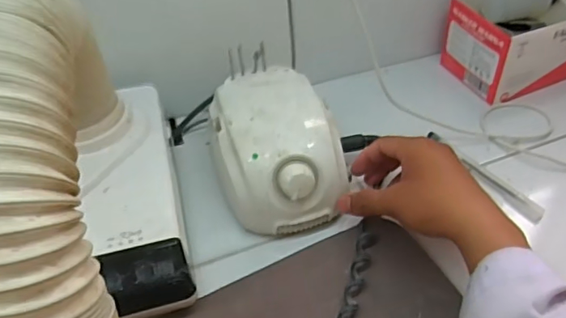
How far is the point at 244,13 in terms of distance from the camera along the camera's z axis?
1.871ft

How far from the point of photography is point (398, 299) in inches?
15.04

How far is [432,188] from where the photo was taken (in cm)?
36.4

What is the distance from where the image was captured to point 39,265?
24.1 cm

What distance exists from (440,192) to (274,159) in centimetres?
13.6

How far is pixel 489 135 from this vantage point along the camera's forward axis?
51.3 centimetres

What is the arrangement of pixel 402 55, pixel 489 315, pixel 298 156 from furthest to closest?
pixel 402 55 > pixel 298 156 > pixel 489 315

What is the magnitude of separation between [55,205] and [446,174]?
10.01 inches

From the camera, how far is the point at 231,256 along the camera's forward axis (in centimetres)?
43.1

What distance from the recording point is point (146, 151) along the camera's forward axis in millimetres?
423

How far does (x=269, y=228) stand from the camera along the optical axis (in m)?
0.427

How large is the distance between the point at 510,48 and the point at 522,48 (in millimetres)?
16

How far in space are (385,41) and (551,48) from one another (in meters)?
0.197

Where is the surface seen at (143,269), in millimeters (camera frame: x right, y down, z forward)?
(-92, 76, 357)

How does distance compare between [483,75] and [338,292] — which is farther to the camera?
[483,75]

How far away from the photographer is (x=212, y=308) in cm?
39.1

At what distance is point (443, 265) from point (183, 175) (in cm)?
26.2

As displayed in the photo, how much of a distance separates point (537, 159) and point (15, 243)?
0.447 meters

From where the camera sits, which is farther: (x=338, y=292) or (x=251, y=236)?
(x=251, y=236)

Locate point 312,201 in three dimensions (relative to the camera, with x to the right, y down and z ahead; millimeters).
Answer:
(27, 36, 422)

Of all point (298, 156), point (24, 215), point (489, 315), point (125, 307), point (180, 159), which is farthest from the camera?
point (180, 159)

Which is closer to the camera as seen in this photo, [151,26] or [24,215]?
[24,215]

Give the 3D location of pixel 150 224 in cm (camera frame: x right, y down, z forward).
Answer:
(-9.2, 4.8, 37.5)
